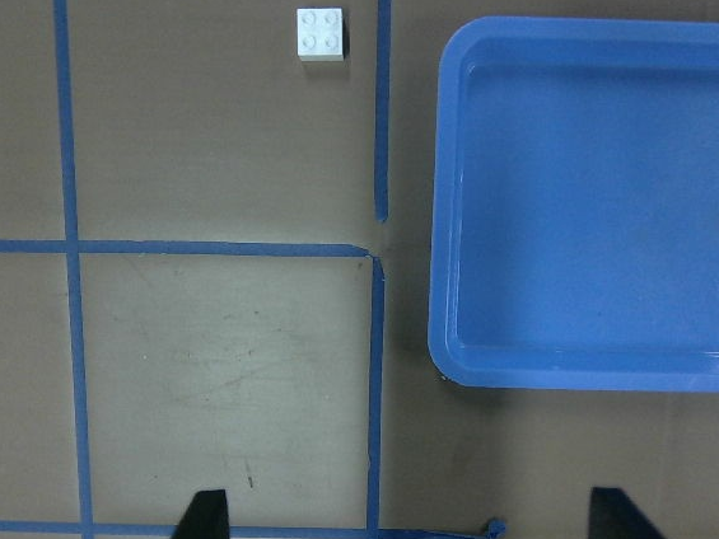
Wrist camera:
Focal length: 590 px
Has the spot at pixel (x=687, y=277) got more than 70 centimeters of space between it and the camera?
No.
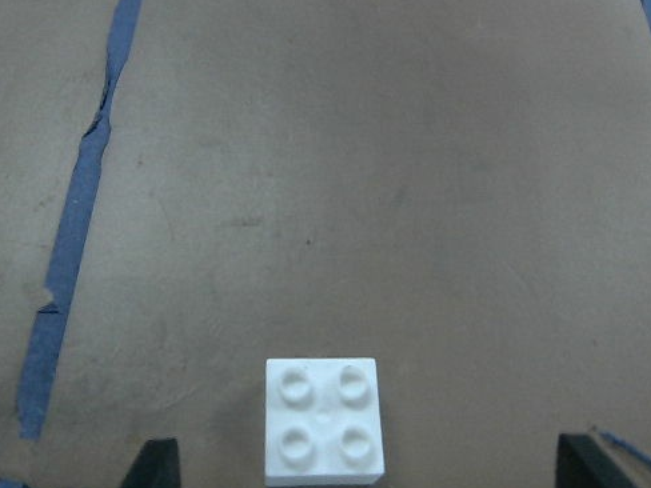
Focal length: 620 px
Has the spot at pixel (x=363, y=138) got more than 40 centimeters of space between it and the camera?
No.
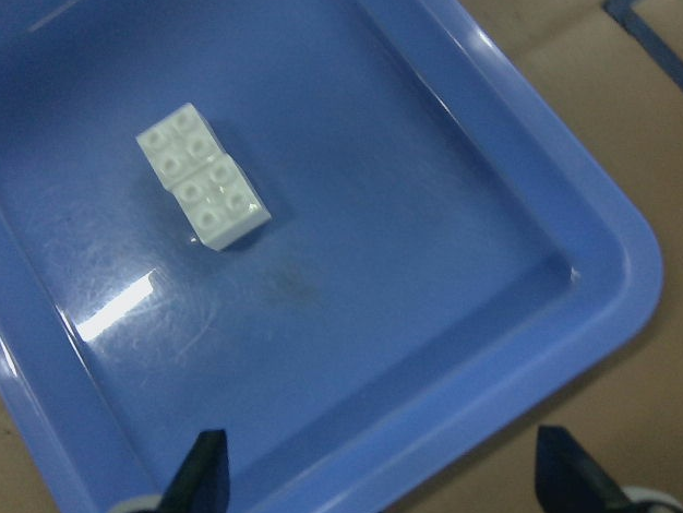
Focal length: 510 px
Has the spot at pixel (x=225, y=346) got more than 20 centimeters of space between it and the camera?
Yes.
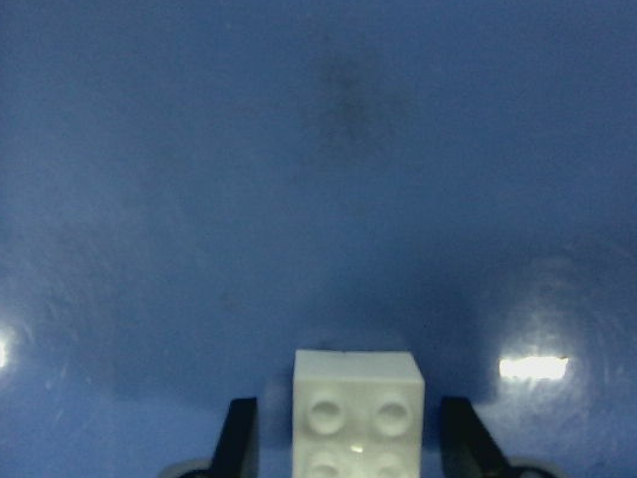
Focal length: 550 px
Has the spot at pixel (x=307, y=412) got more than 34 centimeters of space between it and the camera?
No.
